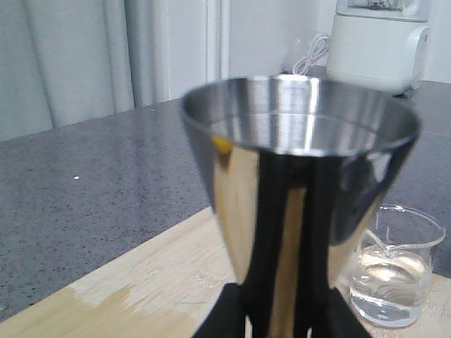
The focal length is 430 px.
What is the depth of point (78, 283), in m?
0.28
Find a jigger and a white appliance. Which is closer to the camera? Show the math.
Jigger: at (300, 154), depth ≈ 6.4 cm
White appliance: at (380, 35), depth ≈ 93.0 cm
Depths: 6.4 < 93.0
Closer: jigger
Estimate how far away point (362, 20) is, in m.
0.94
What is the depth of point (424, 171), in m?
0.57
